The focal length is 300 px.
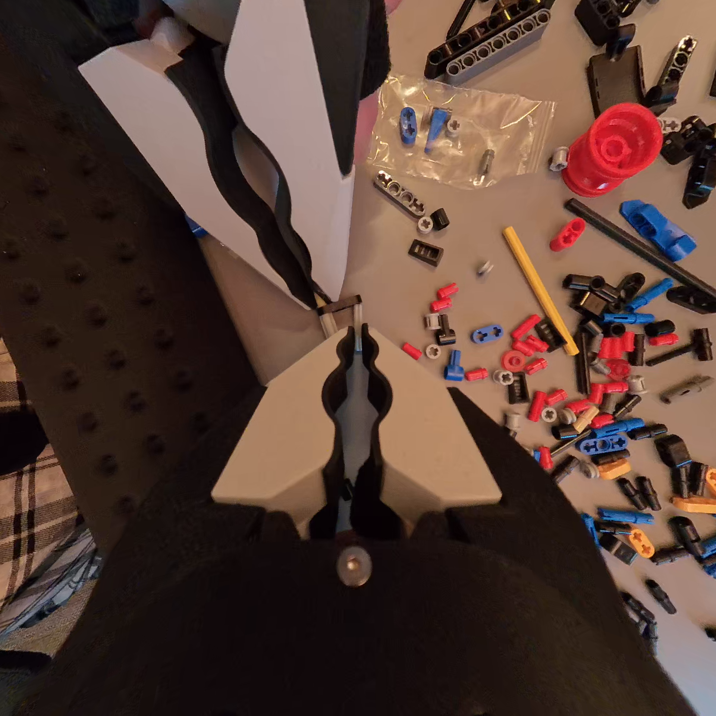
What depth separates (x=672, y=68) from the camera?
0.479 feet

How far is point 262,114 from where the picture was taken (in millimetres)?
83

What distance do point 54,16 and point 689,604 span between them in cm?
32.8

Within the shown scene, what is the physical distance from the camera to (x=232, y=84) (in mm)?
79

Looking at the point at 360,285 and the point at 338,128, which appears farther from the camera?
the point at 360,285

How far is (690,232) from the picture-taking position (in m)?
0.151

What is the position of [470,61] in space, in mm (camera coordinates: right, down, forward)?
(55, -146, 148)

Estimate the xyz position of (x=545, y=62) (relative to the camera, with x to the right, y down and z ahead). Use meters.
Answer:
(0.095, -0.149, 0.151)

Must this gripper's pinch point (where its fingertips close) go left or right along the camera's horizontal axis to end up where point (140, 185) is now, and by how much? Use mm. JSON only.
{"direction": "left", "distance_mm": 102}

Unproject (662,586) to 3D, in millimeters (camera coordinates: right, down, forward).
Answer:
(155, 117, 154)

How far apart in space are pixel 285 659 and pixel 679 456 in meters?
0.196

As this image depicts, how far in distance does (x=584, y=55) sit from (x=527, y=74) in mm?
30

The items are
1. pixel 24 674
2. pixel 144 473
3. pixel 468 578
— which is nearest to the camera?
pixel 468 578

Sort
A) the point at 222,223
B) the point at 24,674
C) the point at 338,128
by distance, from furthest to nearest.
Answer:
the point at 24,674
the point at 222,223
the point at 338,128

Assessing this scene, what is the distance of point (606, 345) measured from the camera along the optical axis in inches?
5.83

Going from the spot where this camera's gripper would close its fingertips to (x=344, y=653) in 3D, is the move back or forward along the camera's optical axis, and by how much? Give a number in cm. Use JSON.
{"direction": "back", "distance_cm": 11.2}

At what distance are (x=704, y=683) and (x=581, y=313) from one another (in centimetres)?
19.9

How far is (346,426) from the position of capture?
156 millimetres

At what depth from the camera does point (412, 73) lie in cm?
15.3

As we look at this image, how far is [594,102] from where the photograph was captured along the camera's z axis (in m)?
0.150

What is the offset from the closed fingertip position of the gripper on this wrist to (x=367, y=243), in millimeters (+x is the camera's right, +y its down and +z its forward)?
(4, -44, 3)

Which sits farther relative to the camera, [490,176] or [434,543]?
[490,176]

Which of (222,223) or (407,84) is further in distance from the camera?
(407,84)

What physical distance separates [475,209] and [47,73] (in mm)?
161

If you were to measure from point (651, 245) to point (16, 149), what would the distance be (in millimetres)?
306

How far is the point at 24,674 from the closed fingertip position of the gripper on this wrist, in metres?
0.411

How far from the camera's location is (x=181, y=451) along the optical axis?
13.9 centimetres
